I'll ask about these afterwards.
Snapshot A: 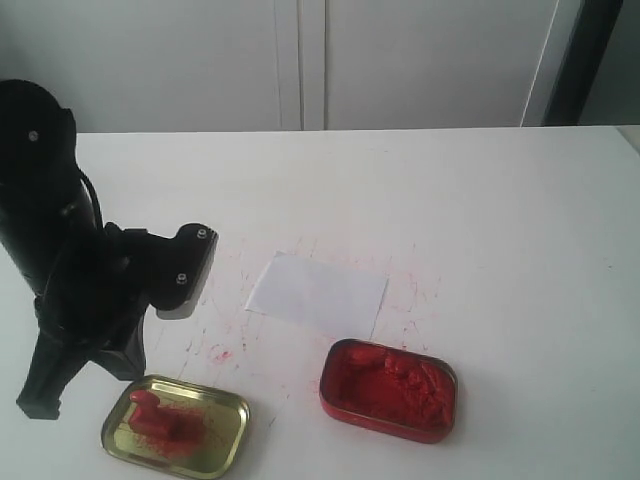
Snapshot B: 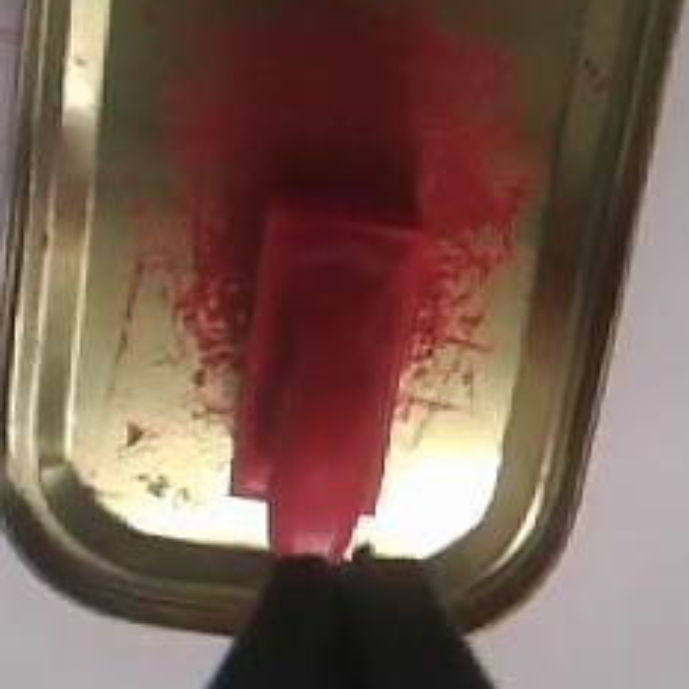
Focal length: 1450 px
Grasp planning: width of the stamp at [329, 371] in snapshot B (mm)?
21 millimetres
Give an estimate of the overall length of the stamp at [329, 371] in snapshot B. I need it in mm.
46 millimetres
